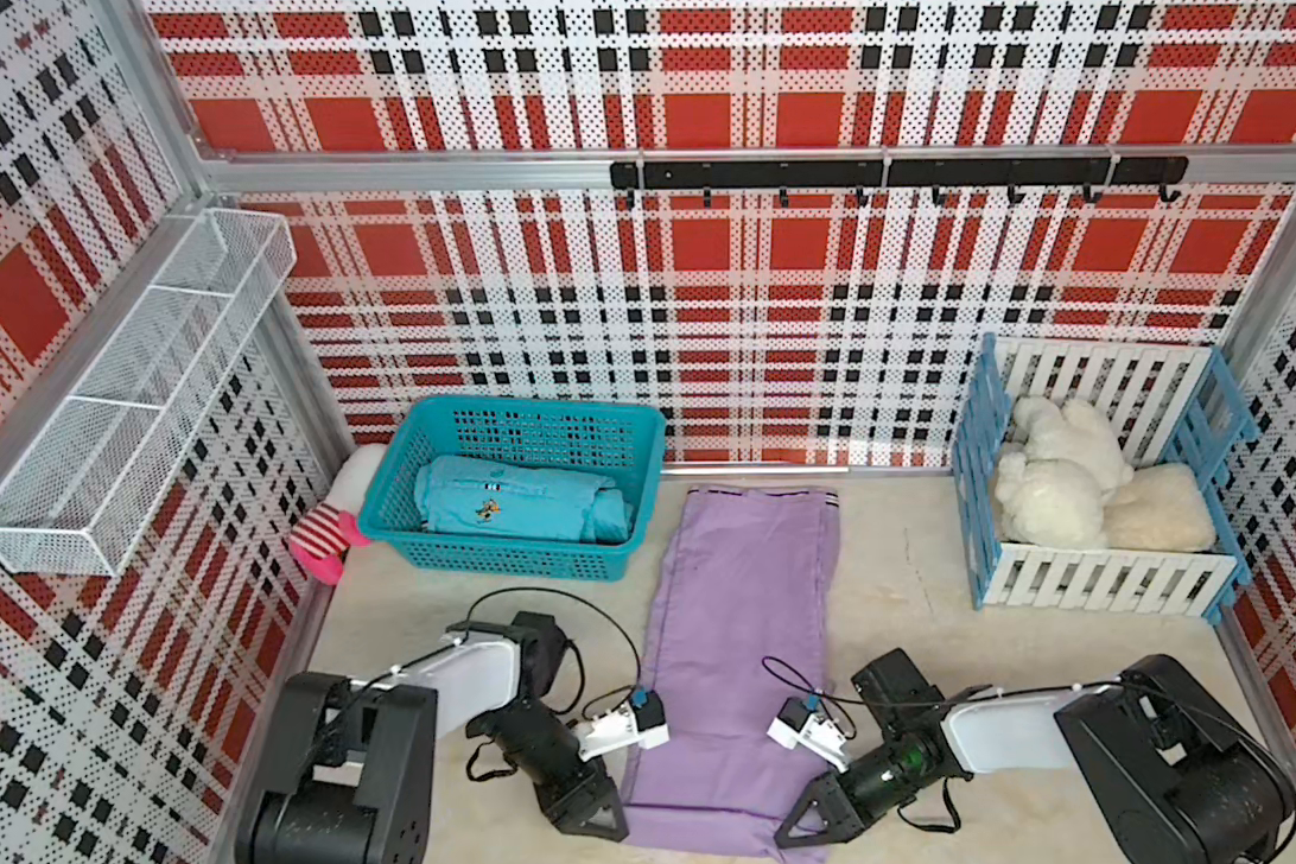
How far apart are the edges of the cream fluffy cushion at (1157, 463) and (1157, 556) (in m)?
0.14
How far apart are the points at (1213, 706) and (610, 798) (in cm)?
52.3
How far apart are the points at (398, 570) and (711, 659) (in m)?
0.44
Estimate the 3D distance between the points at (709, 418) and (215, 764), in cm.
74.5
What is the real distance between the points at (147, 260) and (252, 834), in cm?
61.5
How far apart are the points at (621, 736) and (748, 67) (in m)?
0.67
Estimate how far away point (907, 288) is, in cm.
106.8
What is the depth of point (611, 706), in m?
0.84
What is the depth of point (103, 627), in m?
0.80
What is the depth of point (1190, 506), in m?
1.09
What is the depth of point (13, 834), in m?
0.69
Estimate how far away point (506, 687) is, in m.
0.71
